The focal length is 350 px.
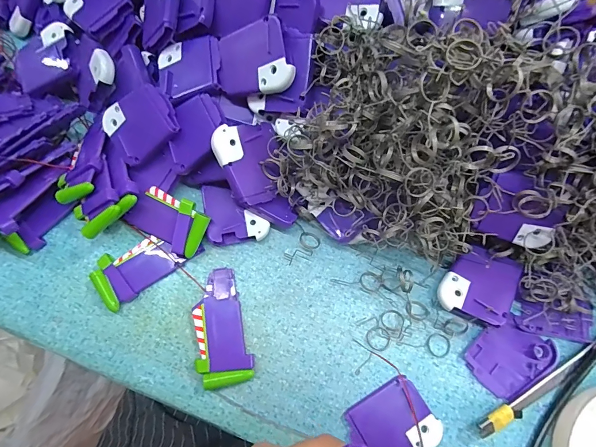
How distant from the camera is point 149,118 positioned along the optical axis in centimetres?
28.3

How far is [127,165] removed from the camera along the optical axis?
0.989 feet

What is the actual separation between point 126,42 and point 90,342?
0.832 ft

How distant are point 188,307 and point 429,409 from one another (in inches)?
8.08

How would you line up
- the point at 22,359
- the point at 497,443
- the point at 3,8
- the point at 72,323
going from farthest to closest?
the point at 22,359
the point at 3,8
the point at 72,323
the point at 497,443

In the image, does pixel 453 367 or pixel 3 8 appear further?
pixel 3 8

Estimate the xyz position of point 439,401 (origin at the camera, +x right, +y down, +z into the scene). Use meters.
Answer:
(0.109, 0.138, 0.266)

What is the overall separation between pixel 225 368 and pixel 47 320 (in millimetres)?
155

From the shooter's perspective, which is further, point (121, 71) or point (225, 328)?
point (121, 71)

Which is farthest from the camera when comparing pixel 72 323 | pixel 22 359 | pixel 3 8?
pixel 22 359

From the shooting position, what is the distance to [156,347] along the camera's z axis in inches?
11.12

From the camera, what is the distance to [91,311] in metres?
0.291

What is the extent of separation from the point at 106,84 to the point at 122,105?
0.095 feet

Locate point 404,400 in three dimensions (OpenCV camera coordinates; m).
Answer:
(0.081, 0.134, 0.263)

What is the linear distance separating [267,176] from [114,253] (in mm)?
151

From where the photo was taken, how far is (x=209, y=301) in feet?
0.938

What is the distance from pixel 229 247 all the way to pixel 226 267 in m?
0.018

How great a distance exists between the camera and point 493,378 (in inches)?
10.54

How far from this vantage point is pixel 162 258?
299 mm

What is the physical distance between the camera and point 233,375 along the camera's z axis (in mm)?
268

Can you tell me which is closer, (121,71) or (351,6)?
(351,6)

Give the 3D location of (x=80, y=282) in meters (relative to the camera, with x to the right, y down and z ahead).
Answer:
(-0.184, 0.051, 0.298)

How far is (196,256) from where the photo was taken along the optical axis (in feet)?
0.993
